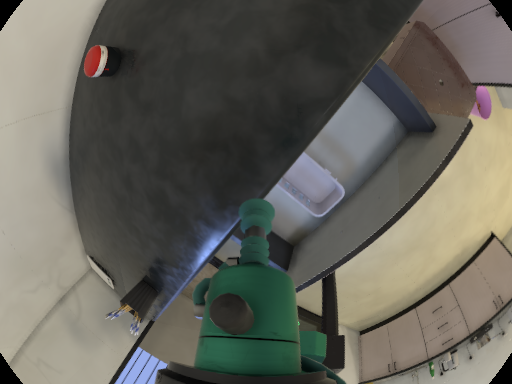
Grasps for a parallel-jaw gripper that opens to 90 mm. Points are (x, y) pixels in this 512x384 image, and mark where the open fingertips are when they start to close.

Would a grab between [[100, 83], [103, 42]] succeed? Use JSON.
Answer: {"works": true}

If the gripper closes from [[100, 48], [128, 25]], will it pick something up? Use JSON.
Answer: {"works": false, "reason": "slips"}

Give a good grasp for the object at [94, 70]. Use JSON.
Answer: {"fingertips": [[98, 82], [108, 40]]}

